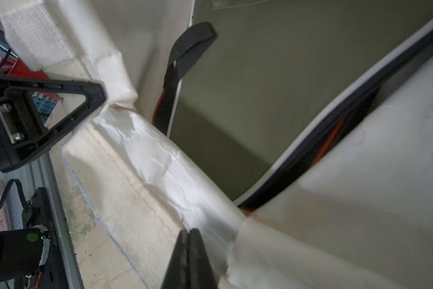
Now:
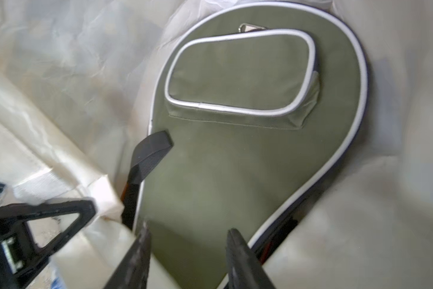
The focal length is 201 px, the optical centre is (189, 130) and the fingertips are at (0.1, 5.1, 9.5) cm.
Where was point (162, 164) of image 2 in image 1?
[202, 59]
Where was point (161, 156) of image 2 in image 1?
[202, 50]
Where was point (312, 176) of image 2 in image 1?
[416, 31]
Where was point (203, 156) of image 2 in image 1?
[256, 40]
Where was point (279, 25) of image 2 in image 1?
out of view
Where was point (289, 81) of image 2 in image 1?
out of view
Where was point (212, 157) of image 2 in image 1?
[268, 40]
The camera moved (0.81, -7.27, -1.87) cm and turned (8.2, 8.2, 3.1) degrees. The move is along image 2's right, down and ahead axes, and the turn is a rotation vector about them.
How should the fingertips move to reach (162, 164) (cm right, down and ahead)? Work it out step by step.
Match in image 1: (202, 59)
Lens distortion: small, but non-square pixels can throw off triangulation
Depth by eye ≈ 20.9 cm
Right of the camera ≈ -2.9 cm
Down from the camera ≈ 3.3 cm
From the fingertips = (right, down, depth) - fingertips = (-2.9, 3.3, 20.9) - (0.1, 5.1, 9.5) = (-3.0, -1.8, 11.4) cm
Between the fingers? no
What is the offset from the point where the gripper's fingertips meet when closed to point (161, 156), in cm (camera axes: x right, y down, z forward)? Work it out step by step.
Match in image 1: (202, 50)
Lens distortion: small, but non-square pixels can throw off triangulation
Depth by eye ≈ 21.3 cm
Right of the camera ≈ -3.0 cm
Down from the camera ≈ 2.5 cm
From the fingertips = (right, down, depth) - fingertips = (-3.0, 2.5, 21.3) - (0.1, 5.1, 9.5) = (-3.1, -2.6, 11.8) cm
Between the fingers? no
